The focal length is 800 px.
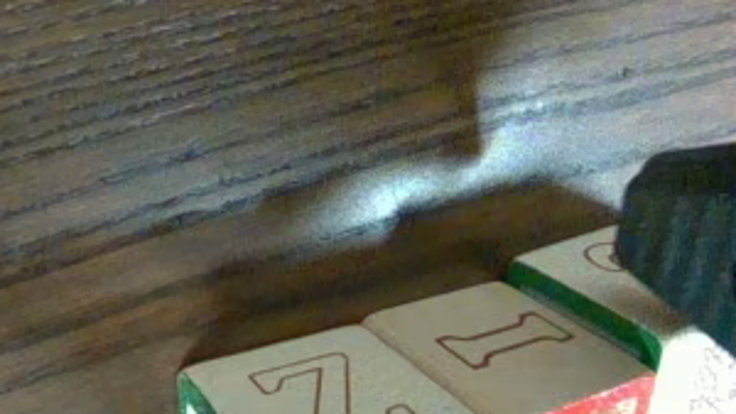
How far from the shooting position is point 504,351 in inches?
4.65

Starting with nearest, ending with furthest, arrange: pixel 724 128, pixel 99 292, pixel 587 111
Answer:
pixel 99 292 → pixel 587 111 → pixel 724 128

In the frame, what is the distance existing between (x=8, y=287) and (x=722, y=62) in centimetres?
12.8

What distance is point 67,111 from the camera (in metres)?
0.09

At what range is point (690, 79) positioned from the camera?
0.496 feet

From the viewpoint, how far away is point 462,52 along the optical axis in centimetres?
11.7

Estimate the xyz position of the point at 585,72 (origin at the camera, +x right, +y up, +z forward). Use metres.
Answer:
(0.033, 0.021, 0.134)

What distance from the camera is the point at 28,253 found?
88 mm

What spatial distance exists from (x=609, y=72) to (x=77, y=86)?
88 millimetres

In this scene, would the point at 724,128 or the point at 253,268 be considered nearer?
the point at 253,268

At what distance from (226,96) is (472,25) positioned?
39mm

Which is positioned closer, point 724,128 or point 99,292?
point 99,292

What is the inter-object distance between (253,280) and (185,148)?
0.90 inches

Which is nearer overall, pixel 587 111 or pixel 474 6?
pixel 474 6

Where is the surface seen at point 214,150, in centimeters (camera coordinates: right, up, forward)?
(-1.9, 0.7, 9.8)

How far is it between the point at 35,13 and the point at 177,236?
1.29 inches

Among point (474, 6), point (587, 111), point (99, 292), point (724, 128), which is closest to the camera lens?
point (99, 292)

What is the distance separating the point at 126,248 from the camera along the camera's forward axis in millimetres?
95

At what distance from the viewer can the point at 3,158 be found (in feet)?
0.27

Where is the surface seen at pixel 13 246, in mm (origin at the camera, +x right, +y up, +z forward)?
(-41, -4, 86)

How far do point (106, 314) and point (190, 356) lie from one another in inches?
0.59

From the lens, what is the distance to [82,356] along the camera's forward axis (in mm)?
97

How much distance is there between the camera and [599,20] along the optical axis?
0.13 metres
